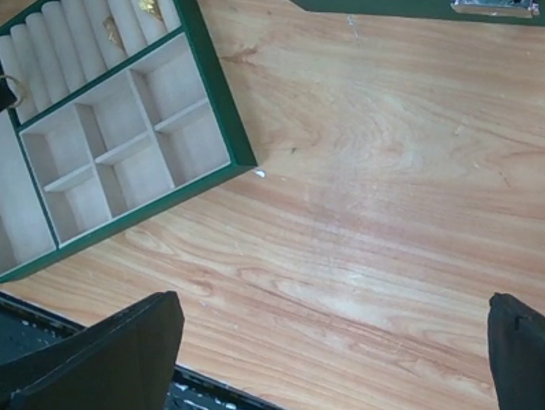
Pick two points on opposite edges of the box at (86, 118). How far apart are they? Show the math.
Actual size ≈ 16.1 cm
Edges: (33, 5), (136, 223)
Size in the image = √((136 - 33)² + (223 - 5)²) = 241 px
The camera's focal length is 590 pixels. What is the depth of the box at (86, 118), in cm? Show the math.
Depth = focal length × actual size / size in the image = 590 × 16.1 / 241 = 39.4 cm
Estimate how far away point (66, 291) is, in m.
0.42
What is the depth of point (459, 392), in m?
0.33
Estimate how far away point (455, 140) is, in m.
0.32
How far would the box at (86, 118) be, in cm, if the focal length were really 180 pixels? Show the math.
Depth = focal length × actual size / size in the image = 180 × 16.1 / 241 = 12.0 cm
